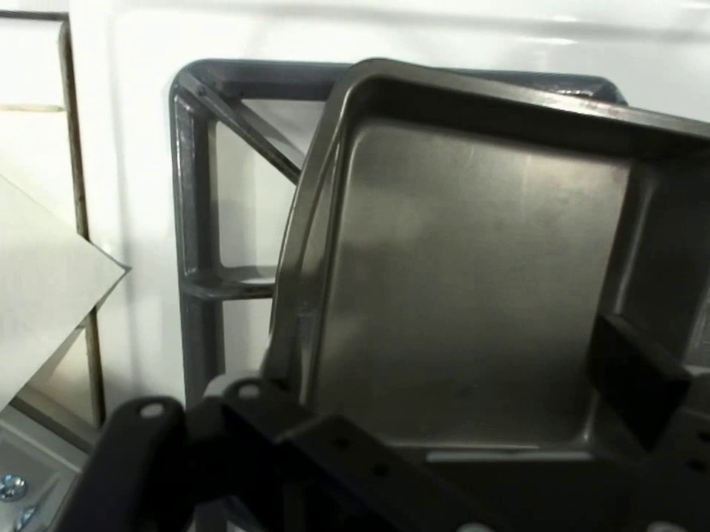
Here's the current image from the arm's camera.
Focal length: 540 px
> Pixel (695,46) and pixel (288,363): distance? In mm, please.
around 339 mm
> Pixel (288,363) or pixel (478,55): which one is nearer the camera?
pixel (288,363)
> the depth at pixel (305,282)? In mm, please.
around 236 mm
